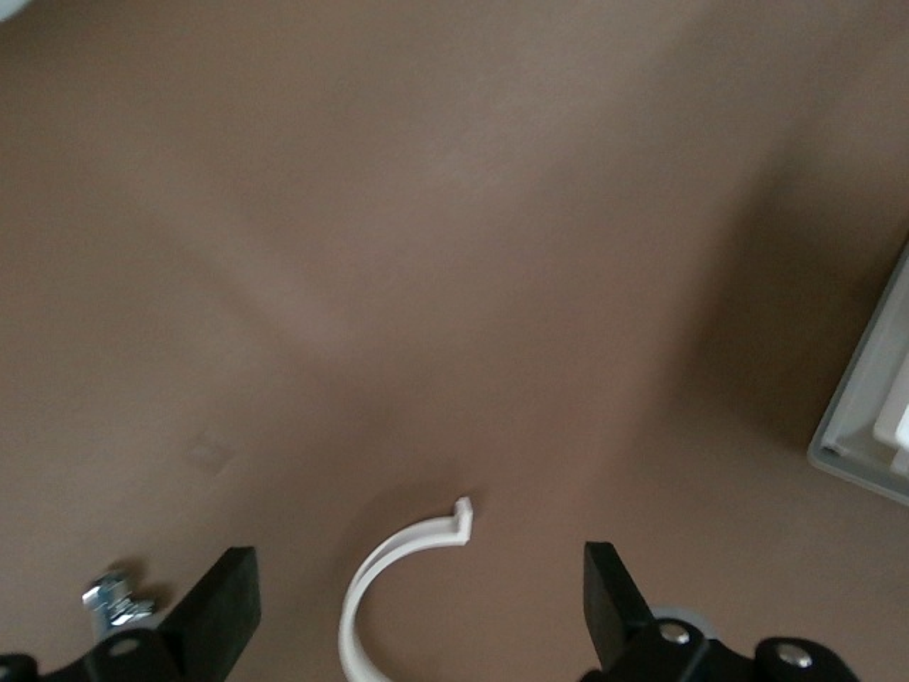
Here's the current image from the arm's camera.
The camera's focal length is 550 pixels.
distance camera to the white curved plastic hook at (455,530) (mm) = 420
